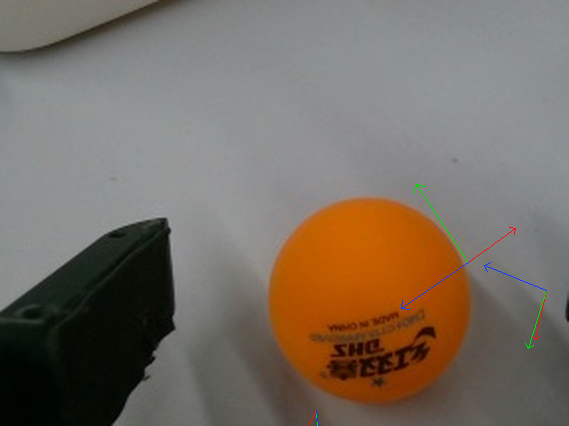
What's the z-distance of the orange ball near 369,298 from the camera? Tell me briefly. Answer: I'd estimate 0.071 m.
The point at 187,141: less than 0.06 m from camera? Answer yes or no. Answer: no
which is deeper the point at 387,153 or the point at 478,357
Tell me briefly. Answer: The point at 387,153 is further away.
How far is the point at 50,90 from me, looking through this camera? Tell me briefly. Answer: The point at 50,90 sits about 0.167 m away.
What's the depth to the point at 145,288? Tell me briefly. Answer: It's 0.069 m away.
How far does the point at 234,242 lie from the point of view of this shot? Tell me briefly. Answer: I'd say 0.123 m.
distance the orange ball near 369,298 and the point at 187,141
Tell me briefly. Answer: Best guess: 0.095 m.
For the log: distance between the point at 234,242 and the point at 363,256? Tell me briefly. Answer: Estimated: 0.056 m.
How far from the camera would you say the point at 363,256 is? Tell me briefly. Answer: Roughly 0.074 m.
